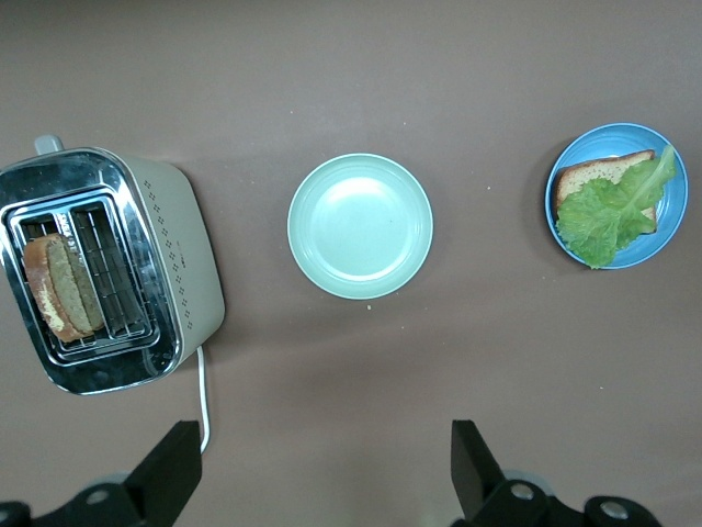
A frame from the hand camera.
With 200mm more along my pointing direction, would I still be short of the toaster at (181, 264)?
[A] Yes
[B] No
A
Vertical misalignment, gripper frame, to the toaster at (181, 264): how much and which way?
[A] down 39mm
[B] up 39mm
B
Estimate how far the toaster at (181, 264) sits to the left or right of the gripper tips.
[A] right 185mm
[B] left 185mm
B
